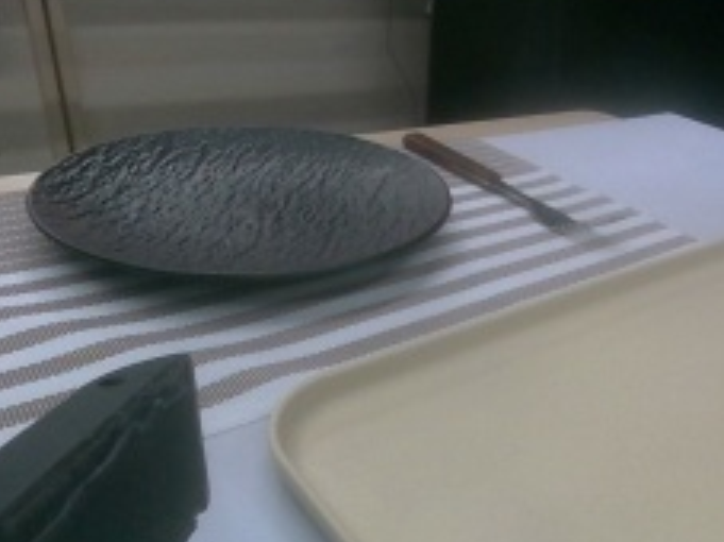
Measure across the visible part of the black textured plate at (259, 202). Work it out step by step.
Actual span ≈ 20.2 cm
Opposite edges: (30, 204), (448, 204)
Span in the image = 448 - 30 = 418 px
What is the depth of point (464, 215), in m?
0.419
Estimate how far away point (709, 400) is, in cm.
27.7
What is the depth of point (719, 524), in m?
0.219
